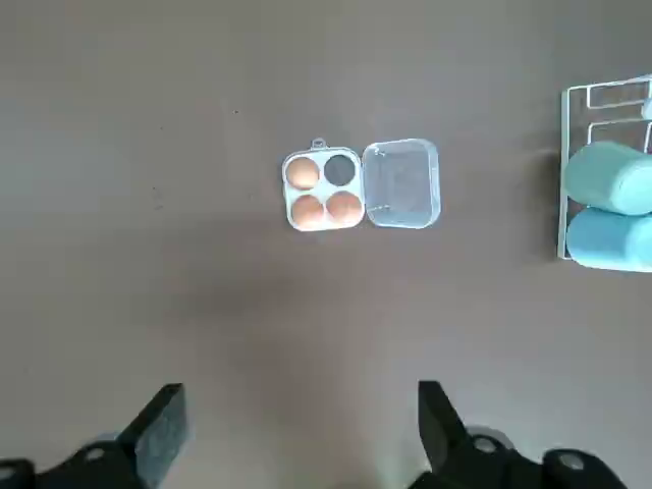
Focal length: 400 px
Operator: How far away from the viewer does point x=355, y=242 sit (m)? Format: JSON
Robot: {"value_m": 0.557}
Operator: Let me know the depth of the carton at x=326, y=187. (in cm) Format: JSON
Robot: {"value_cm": 51.4}
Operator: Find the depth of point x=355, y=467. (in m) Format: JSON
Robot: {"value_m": 0.632}
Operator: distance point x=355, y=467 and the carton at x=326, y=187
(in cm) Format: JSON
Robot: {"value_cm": 45.0}
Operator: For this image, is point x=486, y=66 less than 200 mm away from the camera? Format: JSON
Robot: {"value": false}
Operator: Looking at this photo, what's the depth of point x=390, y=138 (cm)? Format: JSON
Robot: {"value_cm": 52.7}
